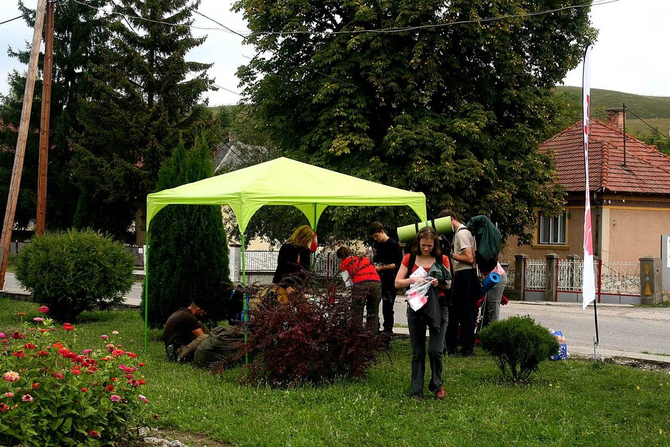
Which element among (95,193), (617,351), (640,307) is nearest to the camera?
(617,351)

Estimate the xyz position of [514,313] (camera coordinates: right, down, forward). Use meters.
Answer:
(4.46, 2.24, 18.02)

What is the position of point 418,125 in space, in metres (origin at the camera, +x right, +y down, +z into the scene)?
(2.49, -2.91, 21.67)

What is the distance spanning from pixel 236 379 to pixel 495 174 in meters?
15.2

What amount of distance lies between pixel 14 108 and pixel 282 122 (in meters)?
24.7

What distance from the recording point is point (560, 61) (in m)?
24.1

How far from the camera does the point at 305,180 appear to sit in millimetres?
9695

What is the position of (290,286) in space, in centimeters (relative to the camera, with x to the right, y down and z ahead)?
(-54, 77, 879)

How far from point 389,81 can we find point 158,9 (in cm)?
1884

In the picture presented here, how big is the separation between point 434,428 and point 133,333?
7.74 meters

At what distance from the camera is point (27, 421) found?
4.62m

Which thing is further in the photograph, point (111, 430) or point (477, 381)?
point (477, 381)

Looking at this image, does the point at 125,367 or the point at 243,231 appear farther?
the point at 243,231

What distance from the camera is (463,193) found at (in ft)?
70.8

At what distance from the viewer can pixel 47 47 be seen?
66.4ft

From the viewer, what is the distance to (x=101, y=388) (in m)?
5.16

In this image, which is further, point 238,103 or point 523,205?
point 238,103

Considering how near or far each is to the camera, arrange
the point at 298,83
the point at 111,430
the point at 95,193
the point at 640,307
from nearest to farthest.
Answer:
the point at 111,430, the point at 640,307, the point at 298,83, the point at 95,193

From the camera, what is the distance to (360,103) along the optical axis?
2173 cm

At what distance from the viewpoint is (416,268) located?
7457 mm

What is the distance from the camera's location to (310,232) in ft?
33.7

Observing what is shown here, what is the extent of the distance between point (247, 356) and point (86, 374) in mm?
3191

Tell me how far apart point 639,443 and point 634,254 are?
23.4 metres
